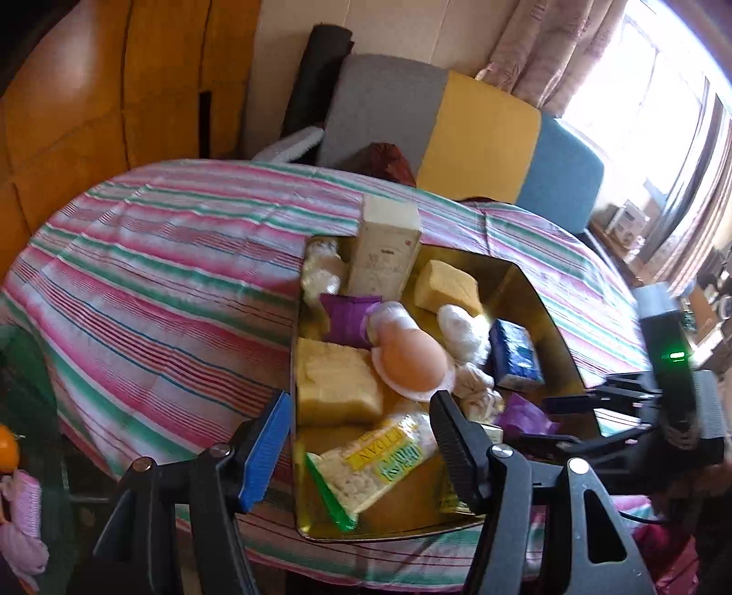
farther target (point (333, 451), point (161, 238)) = point (161, 238)
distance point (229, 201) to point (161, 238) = 0.132 m
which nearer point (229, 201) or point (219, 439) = point (219, 439)
